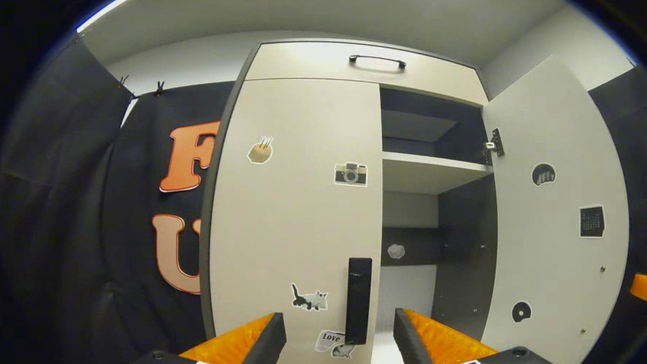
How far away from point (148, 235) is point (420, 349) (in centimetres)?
98.0

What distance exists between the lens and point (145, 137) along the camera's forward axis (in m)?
0.81

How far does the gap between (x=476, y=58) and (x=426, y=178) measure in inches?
93.56

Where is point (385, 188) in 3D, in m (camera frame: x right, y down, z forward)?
(0.158, 0.017, 0.578)

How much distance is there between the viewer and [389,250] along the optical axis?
554 mm

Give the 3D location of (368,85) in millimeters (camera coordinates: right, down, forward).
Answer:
(81, -208, 393)

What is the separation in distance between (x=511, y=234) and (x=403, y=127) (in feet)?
1.31

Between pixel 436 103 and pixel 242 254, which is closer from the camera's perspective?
pixel 242 254

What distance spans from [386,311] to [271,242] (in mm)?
433

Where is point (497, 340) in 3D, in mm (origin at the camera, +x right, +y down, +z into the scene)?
(311, 308, 225)

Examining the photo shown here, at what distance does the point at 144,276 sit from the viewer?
25.86 inches

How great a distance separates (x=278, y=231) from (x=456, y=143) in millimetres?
484

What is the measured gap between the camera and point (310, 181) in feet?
1.10

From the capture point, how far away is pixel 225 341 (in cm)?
8.8

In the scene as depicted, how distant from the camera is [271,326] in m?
0.12

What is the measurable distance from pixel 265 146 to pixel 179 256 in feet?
2.21

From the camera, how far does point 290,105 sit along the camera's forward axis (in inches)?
14.73

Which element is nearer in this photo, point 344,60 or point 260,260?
point 260,260

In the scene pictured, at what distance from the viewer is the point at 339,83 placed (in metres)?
0.39

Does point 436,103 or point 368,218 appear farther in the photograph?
point 436,103

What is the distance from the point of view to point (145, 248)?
0.69 metres
